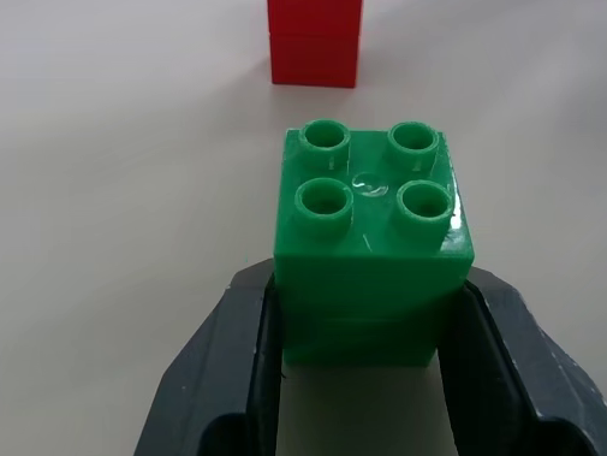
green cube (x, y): (372, 243)
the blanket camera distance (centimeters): blanket not found
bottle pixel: not in frame
